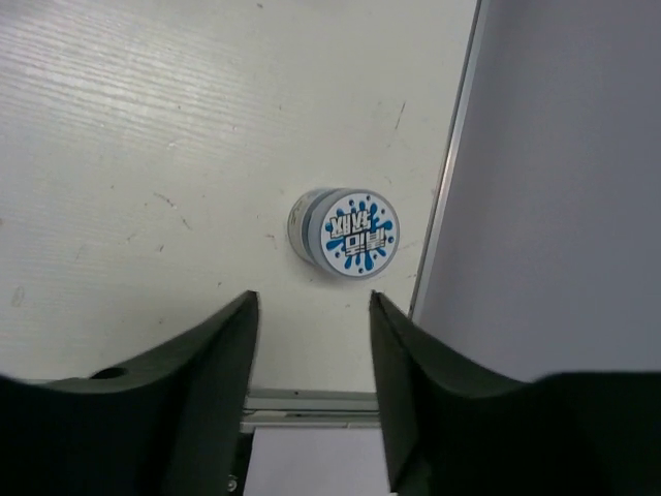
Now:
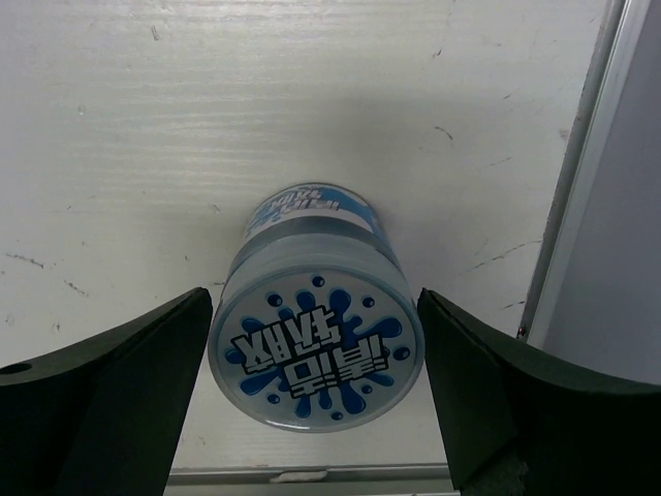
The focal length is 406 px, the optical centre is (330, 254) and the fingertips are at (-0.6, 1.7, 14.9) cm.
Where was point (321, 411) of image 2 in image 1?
[355, 266]
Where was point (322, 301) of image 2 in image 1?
[367, 207]
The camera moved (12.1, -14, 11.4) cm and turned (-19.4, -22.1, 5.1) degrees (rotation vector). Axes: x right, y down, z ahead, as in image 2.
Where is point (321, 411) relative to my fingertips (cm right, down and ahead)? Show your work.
Match in image 1: (355, 266)
Lens distortion: small
Corrected for the turn = (355, 266) rotated by (19.4, 22.1, -5.1) degrees = (527, 105)
Parallax in y = 105 - 411 = -306 px
Pixels from centre = 105 - 254 = -149 px
Depth = (focal length * move down - pixels from centre * move ahead) / parallax = (406 * (-14) - (-149) * 11.4) / (-306) = (-5684 - (-1698.6)) / (-306) = -3985.4 / (-306) = 13.0 cm
Right of the camera = (x - centre x) * depth / focal length = (321 - 330) * 13.0 / 406 = -0.3 cm
Down from the camera = (y - centre y) * depth / focal length = (411 - 254) * 13.0 / 406 = 5.0 cm
Offset = (right, down, depth) - fingertips = (-0.3, 5.0, 13.0) - (-0.6, 1.7, 14.9) = (0.3, 3.3, -1.9) cm
Would closing now pinch that exact spot? maybe
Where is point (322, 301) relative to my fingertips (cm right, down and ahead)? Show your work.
Match in image 1: (367, 207)
Lens distortion: small
Corrected for the turn = (367, 207) rotated by (19.4, 22.1, -5.1) degrees = (543, 25)
Parallax in y = 25 - 301 = -276 px
Pixels from centre = 25 - 254 = -229 px
Depth = (focal length * move down - pixels from centre * move ahead) / parallax = (406 * (-14) - (-229) * 11.4) / (-276) = (-5684 - (-2610.6)) / (-276) = -3073.4 / (-276) = 11.1 cm
Right of the camera = (x - centre x) * depth / focal length = (322 - 330) * 11.1 / 406 = -0.2 cm
Down from the camera = (y - centre y) * depth / focal length = (301 - 254) * 11.1 / 406 = 1.3 cm
Offset = (right, down, depth) - fingertips = (-0.2, 1.3, 11.1) - (-0.6, 1.7, 14.9) = (0.4, -0.4, -3.8) cm
Would closing now pinch that exact spot? no
